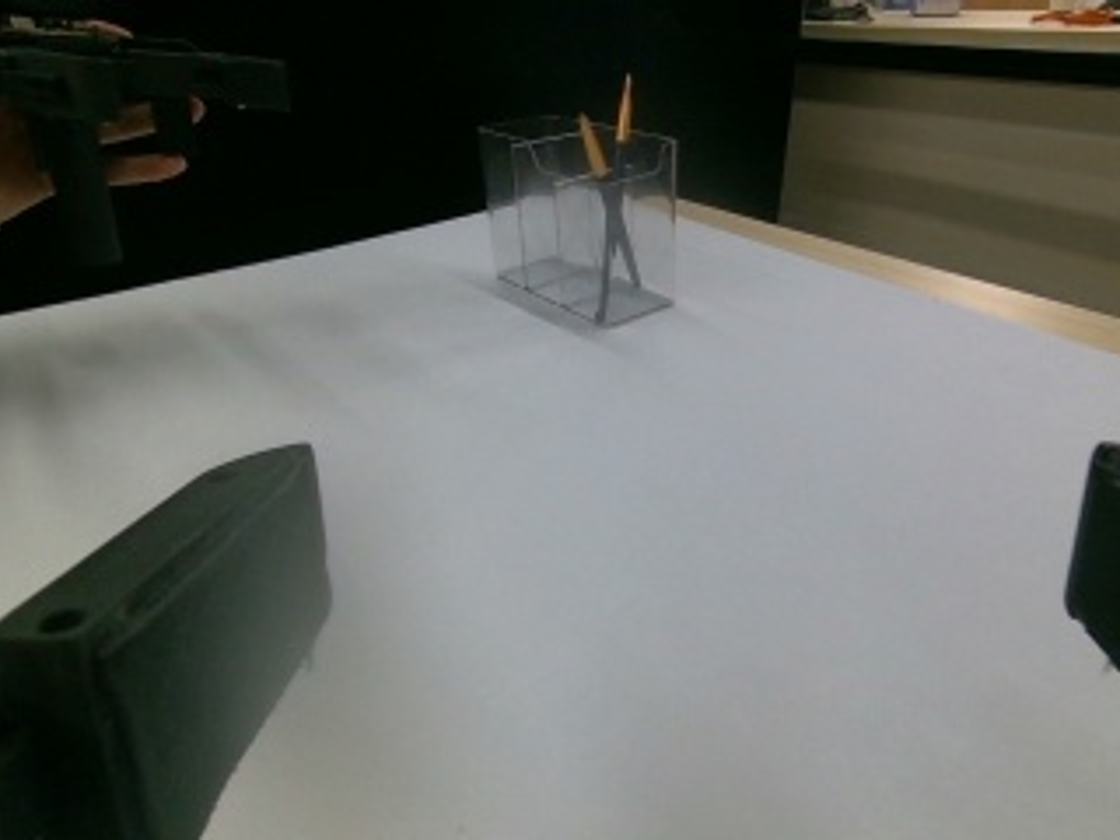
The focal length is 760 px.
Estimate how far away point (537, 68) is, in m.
1.001
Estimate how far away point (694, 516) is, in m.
0.295
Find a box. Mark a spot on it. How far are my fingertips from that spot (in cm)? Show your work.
Where the fingertips would meet: at (684, 463), depth ~ 11.2 cm
Box: at (582, 225), depth ~ 43.0 cm
Ahead = object depth - fingertip depth = 43.0 - 11.2 = 31.8 cm
Right of the fingertips ~ -3.3 cm
Down from the fingertips ~ -11.6 cm
Distance = sqrt(ahead**2 + right**2 + down**2) = sqrt(31.8**2 + (-3.3)**2 + (-11.6)**2) = 34.0 cm
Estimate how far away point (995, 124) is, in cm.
146.4
